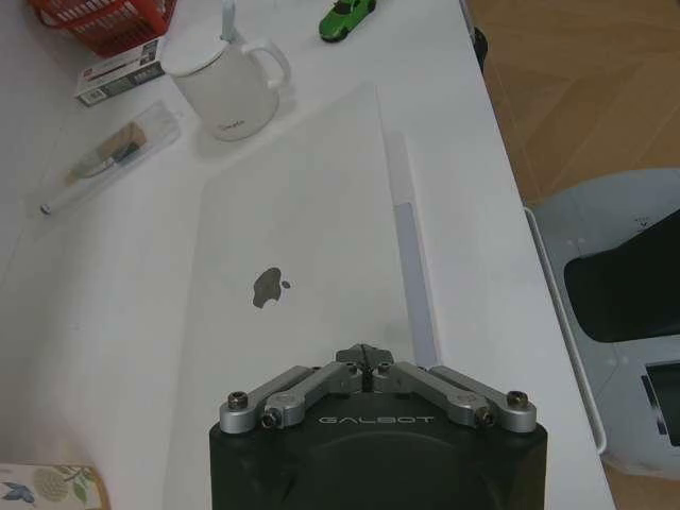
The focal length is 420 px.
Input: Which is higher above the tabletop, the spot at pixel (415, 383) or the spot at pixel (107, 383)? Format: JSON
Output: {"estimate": "spot at pixel (415, 383)"}
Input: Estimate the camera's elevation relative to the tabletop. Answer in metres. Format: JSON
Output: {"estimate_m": 0.303}
